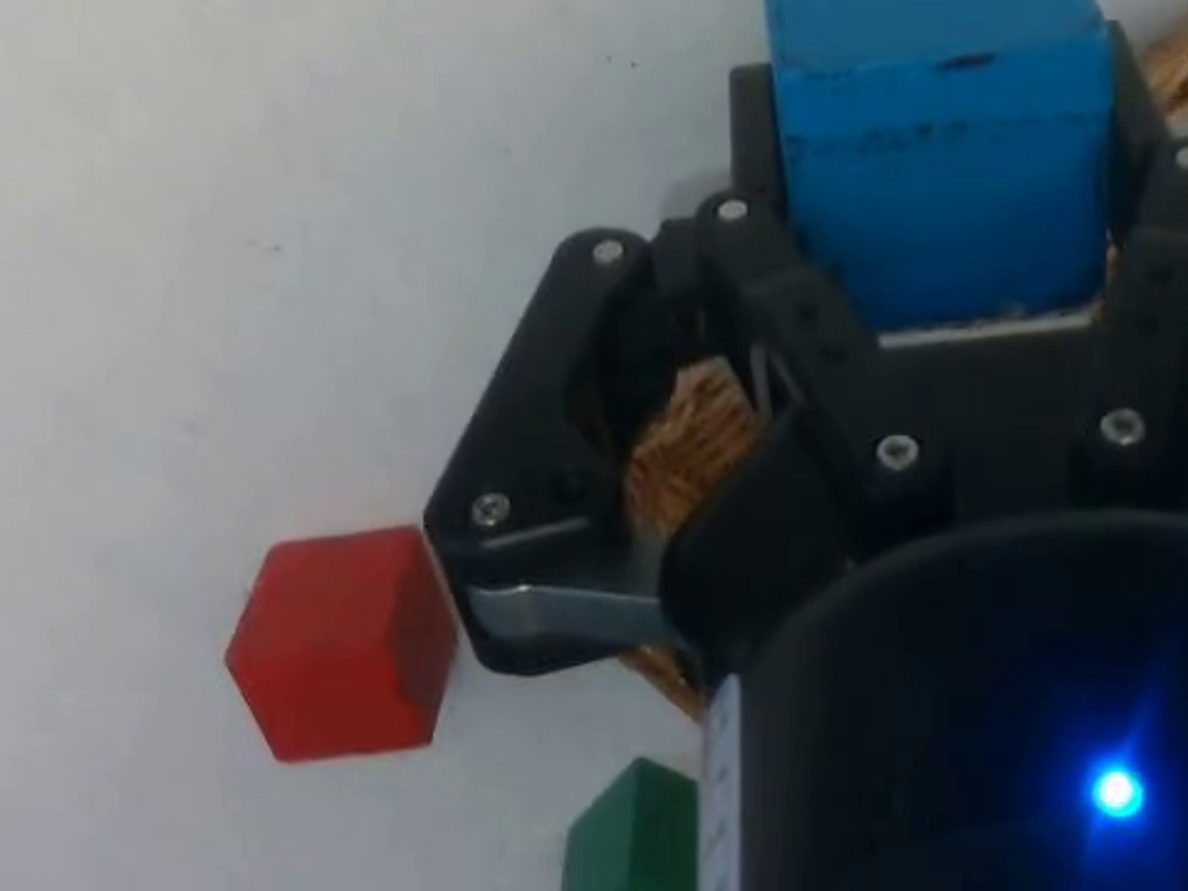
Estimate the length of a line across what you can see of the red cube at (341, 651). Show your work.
True size ≈ 6.7 cm
Edge pixels: (327, 538), (355, 754)
Size in pixels = √((355 − 327)² + (754 − 538)²) = 218 px
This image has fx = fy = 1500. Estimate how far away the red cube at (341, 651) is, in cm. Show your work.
Depth = focal length × true size ÷ size in pixels = 1500 × 6.7 ÷ 218 = 46.1 cm
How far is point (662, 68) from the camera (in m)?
0.390
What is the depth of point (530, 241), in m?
0.419
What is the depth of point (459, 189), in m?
0.410
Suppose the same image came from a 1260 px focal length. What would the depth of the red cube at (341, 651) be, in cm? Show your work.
Depth = focal length × true size ÷ size in pixels = 1260 × 6.7 ÷ 218 = 38.7 cm
